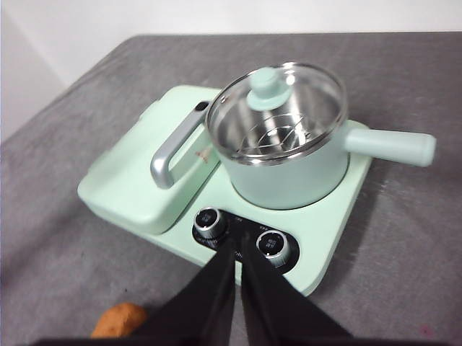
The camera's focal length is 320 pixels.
In which direction and by how much should the end effector translate sideways to align with the steamer @ (289, 174)? Roughly is fine.
2 inches to the right
What's the forward offset of the steamer @ (289, 174) from the fingertips along the tool axis? Roughly is fine.
approx. 8 inches
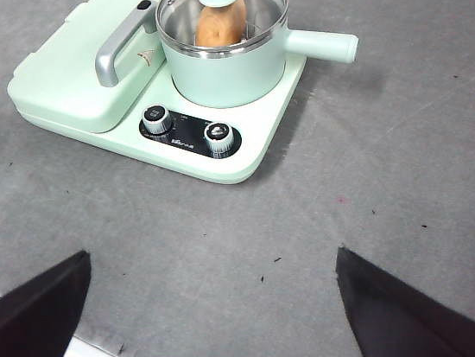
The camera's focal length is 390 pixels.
What's the forward offset of the potato @ (220, 22) from the fingertips along the tool axis? Roughly is fine.
approx. 15 inches
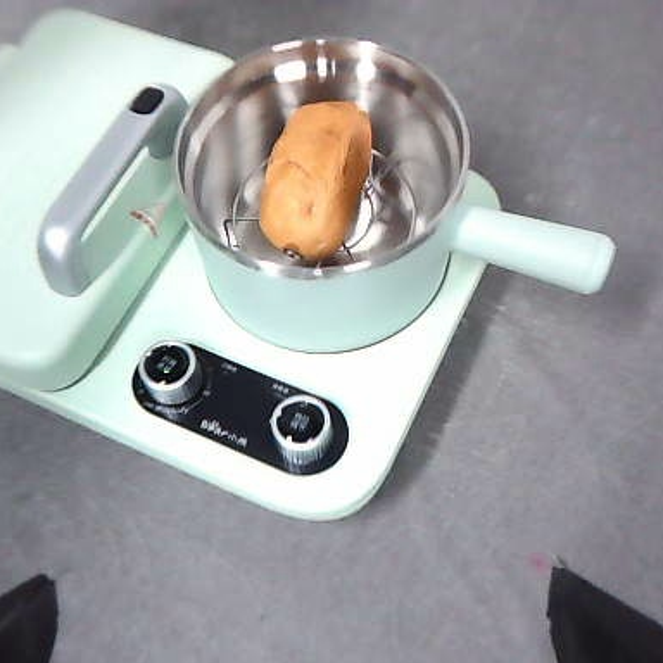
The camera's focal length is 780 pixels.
What's the forward offset of the open steamer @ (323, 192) from the fingertips along the tool axis? Roughly is fine.
approx. 12 inches
